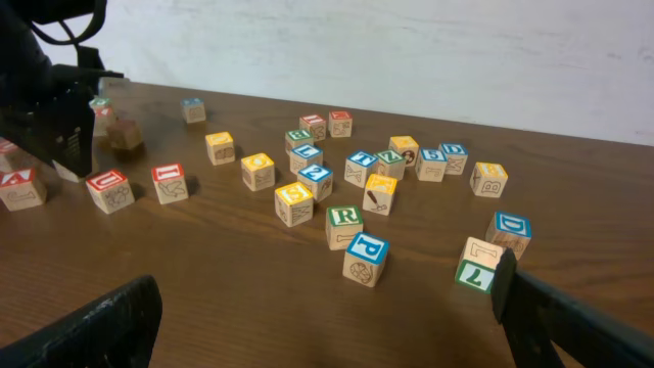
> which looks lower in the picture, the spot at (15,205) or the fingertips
The fingertips
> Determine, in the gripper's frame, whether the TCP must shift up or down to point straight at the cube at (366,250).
Down
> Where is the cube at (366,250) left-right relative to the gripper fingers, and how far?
Right 35 millimetres
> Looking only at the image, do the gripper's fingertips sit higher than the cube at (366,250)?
No
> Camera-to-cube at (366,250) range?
About 278 millimetres
